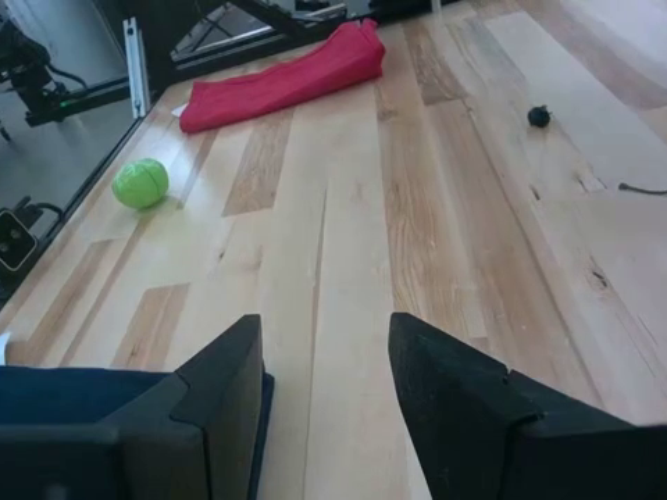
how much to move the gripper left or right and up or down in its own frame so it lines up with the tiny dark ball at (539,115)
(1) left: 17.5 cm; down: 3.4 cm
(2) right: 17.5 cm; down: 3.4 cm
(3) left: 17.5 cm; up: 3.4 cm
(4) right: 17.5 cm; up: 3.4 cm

4

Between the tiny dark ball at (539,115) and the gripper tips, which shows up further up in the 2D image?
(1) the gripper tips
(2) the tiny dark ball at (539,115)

2

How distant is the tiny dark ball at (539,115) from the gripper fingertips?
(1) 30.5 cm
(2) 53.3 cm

1

